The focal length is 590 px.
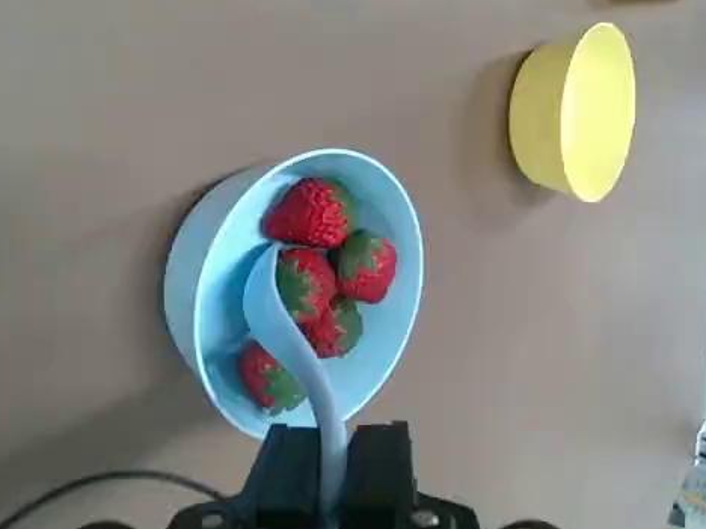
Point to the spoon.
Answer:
(293, 344)

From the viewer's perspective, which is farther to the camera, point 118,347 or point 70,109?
point 118,347

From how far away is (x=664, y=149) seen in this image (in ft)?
2.047

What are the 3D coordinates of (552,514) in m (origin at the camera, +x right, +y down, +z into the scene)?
(0.198, 0.248, 0.564)

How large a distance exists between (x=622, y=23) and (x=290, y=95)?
376mm

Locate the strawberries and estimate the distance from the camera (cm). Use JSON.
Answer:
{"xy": [313, 213], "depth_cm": 24.1}

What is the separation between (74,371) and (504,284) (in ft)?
0.984

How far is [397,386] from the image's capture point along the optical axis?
0.355 m

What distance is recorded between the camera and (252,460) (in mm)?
284

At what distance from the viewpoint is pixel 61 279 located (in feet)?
0.686

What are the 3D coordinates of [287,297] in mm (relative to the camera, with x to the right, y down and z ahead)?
(-26, 13, 238)

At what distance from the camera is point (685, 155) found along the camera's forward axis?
679mm

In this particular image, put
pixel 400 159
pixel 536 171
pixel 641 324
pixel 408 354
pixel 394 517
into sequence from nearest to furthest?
pixel 394 517
pixel 400 159
pixel 408 354
pixel 536 171
pixel 641 324

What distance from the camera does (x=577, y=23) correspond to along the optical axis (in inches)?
17.42

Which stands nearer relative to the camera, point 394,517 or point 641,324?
point 394,517

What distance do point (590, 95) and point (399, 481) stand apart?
0.400 meters

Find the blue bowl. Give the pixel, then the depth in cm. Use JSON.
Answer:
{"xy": [198, 296], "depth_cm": 19.4}

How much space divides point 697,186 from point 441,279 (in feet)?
1.787

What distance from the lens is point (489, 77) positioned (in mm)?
371

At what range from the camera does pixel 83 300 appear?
21.6cm
